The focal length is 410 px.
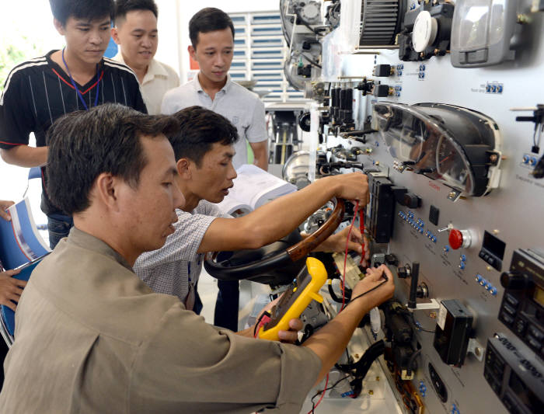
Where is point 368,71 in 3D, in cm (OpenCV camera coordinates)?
(40, -56, 172)

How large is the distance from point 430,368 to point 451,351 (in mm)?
258

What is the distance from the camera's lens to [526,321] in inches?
30.1

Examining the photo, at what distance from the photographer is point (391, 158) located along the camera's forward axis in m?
1.52

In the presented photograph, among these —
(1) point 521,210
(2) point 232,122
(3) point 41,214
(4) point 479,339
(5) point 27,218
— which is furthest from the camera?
(3) point 41,214

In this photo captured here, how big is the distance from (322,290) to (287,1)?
201 centimetres

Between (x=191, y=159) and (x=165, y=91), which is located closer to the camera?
(x=191, y=159)

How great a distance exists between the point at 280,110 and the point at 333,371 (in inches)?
151

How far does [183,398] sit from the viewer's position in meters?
0.77

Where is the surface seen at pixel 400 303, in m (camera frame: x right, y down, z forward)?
(0.46, 0.34, 1.46)

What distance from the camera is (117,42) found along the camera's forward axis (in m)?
2.64

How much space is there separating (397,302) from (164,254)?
837mm

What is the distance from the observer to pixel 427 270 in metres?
1.24

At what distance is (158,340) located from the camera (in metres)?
0.74

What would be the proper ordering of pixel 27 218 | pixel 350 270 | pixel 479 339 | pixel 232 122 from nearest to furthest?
pixel 479 339
pixel 27 218
pixel 350 270
pixel 232 122

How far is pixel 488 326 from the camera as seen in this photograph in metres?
0.93

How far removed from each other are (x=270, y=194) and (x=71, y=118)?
1041 millimetres

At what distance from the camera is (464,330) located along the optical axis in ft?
3.22

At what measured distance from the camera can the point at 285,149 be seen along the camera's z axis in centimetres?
491

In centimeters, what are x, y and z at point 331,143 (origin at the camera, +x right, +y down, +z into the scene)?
(38, -41, 263)

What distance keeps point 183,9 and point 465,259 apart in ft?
24.3

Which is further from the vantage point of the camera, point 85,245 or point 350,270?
point 350,270

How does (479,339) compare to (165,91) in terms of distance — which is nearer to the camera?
(479,339)
